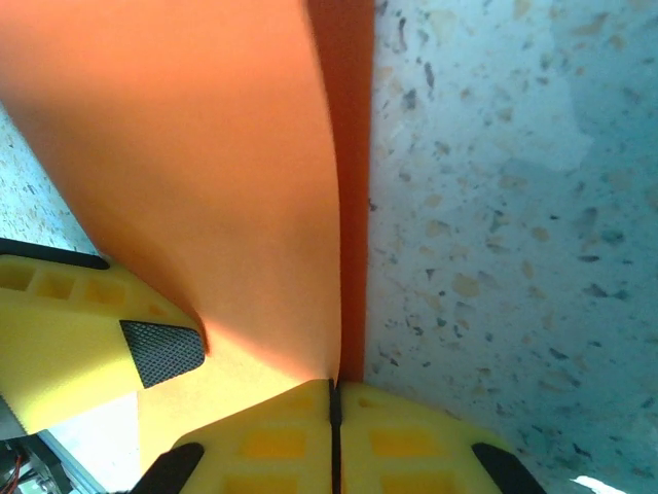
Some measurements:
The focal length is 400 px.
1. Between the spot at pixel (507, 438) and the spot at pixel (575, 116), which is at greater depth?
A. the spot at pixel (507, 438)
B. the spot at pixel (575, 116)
A.
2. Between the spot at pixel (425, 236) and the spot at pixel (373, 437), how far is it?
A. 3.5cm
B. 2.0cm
A.
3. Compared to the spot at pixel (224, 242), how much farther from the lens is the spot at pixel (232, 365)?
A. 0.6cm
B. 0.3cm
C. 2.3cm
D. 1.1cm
C.
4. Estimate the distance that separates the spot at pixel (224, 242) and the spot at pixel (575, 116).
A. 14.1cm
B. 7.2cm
B.
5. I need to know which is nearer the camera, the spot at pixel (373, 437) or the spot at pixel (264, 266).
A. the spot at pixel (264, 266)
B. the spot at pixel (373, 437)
B.
